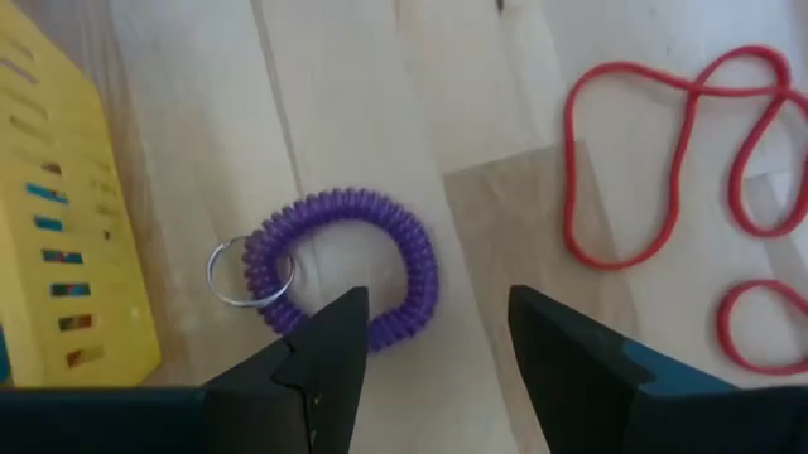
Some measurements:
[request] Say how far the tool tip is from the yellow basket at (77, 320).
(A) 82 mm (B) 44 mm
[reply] A
